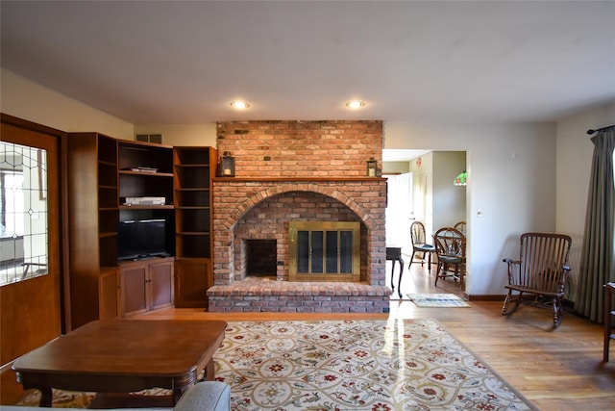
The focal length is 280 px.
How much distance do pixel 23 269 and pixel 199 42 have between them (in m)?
2.43

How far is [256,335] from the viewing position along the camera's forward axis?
9.12 ft

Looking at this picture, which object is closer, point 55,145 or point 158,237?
point 55,145

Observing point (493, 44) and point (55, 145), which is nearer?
point (493, 44)

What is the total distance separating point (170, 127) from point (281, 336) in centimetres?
306

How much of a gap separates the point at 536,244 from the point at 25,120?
5621 mm

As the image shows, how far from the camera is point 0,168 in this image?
7.19 ft

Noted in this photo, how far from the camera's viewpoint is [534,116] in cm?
344

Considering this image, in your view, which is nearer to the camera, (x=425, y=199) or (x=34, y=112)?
(x=34, y=112)

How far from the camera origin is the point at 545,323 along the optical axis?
3057mm

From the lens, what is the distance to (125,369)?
1.49m

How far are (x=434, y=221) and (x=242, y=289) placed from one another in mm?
4123

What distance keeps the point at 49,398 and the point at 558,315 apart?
4.59 meters

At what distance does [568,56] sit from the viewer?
78.1 inches

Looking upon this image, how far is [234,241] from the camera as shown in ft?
12.5

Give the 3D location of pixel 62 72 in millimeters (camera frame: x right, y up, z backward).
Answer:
(-2012, 1091, -2279)

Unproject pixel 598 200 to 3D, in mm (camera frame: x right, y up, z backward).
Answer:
(3183, 53, -3033)

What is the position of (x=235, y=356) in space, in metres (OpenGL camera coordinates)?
(-0.62, -1.30, -2.39)

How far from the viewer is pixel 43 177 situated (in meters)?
2.57

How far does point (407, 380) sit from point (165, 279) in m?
2.95

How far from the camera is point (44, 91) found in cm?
257

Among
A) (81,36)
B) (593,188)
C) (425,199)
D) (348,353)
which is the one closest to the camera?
(81,36)

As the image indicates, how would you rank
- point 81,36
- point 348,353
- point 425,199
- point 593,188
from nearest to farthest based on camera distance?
point 81,36 → point 348,353 → point 593,188 → point 425,199
